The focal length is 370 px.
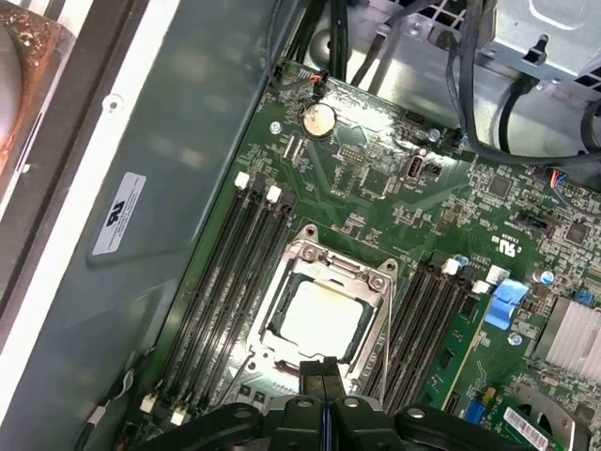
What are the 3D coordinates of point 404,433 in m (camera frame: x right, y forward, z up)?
(0.030, 0.104, -0.057)

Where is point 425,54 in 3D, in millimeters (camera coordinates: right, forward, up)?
(86, 250, 118)

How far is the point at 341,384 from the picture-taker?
0.429ft

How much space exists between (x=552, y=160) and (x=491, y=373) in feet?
0.46

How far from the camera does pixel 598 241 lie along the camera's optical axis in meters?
0.24

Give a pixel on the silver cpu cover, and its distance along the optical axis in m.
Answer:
(337, 268), 0.233 m

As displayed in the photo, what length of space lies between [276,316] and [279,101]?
0.14 m

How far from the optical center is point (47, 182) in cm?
8.7

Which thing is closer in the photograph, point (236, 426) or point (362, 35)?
point (236, 426)

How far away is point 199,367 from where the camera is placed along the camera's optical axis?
0.774 feet

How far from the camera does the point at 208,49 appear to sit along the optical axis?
0.14 meters

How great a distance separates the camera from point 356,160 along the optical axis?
0.778 feet

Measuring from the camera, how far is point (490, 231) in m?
0.24

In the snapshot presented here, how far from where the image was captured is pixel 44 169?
87 mm

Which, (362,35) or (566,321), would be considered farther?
(362,35)

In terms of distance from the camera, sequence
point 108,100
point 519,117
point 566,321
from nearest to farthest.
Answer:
point 108,100 < point 566,321 < point 519,117

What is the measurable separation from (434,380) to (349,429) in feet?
0.50

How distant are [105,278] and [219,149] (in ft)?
0.32
